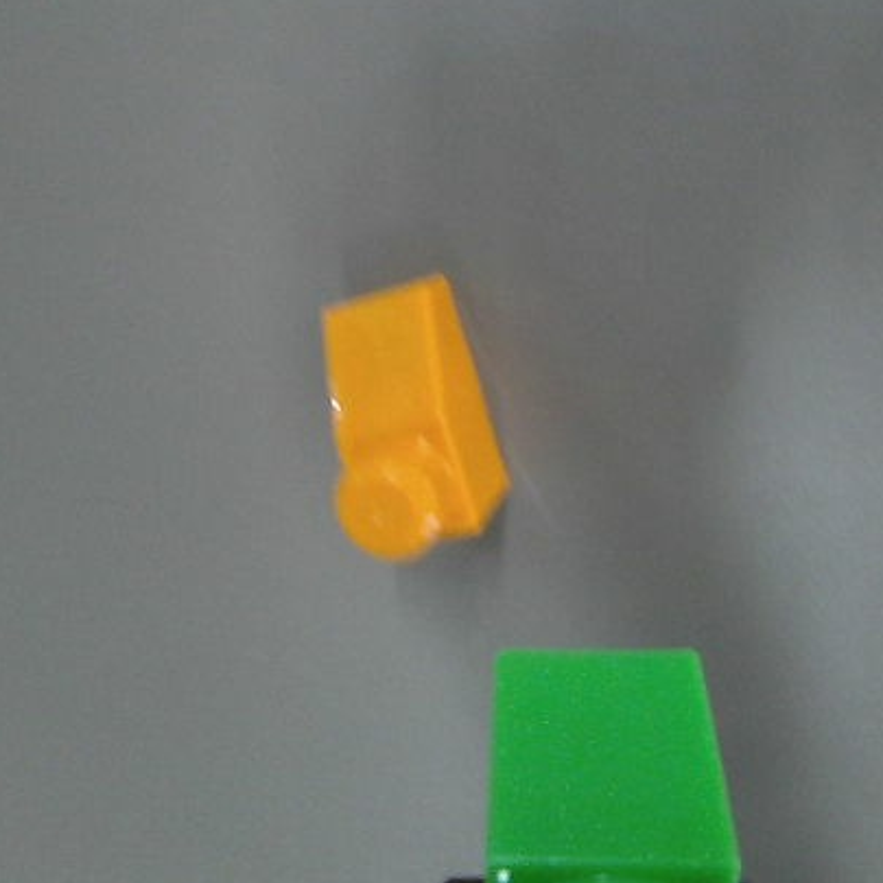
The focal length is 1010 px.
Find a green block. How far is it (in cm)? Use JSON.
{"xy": [608, 792], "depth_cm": 13.3}
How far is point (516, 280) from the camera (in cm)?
28.9
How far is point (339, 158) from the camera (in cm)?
29.1
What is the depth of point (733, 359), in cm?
28.2
